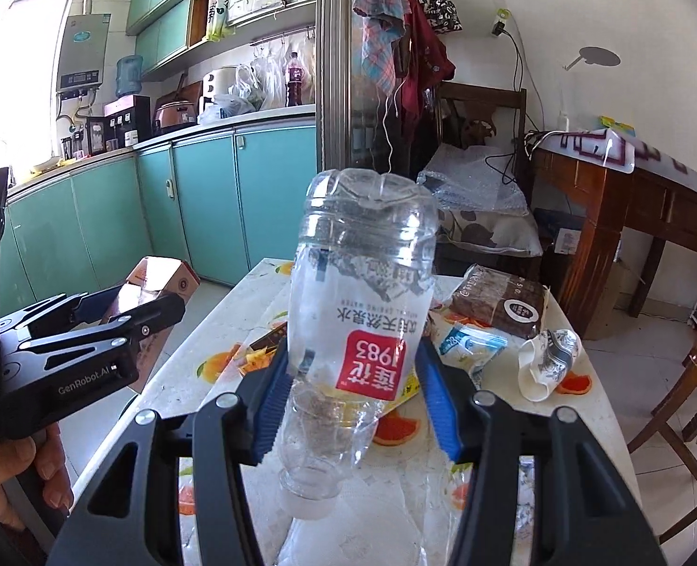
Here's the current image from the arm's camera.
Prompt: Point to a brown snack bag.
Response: [500, 299]

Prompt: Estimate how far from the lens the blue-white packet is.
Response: About 30.5 cm

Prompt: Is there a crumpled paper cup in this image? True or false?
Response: True

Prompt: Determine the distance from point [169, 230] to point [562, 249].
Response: About 176.8 cm

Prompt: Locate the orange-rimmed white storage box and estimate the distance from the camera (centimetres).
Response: Can't see any orange-rimmed white storage box

